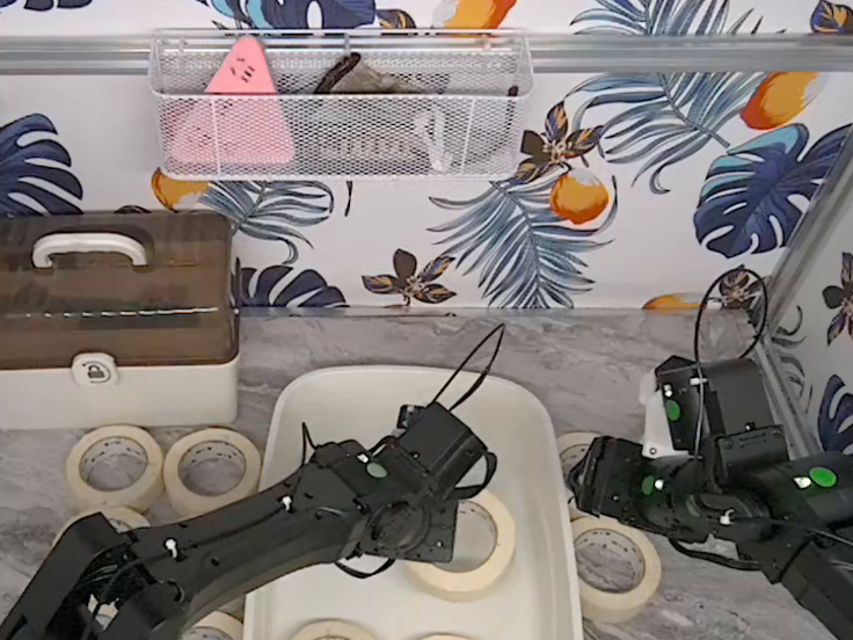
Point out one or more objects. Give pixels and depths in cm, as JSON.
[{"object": "pink triangle ruler", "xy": [239, 123], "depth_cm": 88.8}, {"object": "brown lidded white toolbox", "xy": [63, 320], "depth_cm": 93.5}]
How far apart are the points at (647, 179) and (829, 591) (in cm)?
72.2
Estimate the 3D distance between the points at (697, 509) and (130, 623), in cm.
40.5
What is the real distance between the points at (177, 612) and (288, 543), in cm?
10.8
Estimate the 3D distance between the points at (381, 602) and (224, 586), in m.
0.438
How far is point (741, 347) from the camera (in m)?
1.201
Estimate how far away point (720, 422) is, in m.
0.590
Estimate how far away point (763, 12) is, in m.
0.935
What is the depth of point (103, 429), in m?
1.062
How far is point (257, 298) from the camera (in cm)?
125.8
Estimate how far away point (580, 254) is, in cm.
118.8
